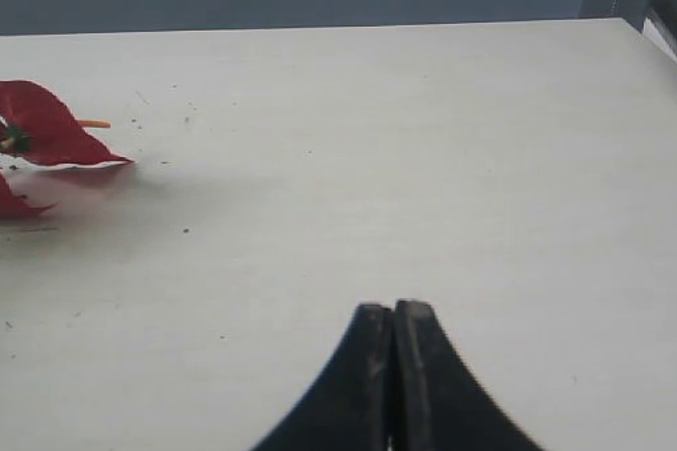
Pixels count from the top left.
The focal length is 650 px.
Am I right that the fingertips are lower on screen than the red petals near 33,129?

Yes.

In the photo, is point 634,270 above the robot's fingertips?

Yes.

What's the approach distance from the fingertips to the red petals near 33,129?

11.4 inches ahead.

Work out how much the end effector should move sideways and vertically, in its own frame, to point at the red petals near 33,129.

It's 8.6 inches to the left and 1.7 inches down in the gripper's frame.

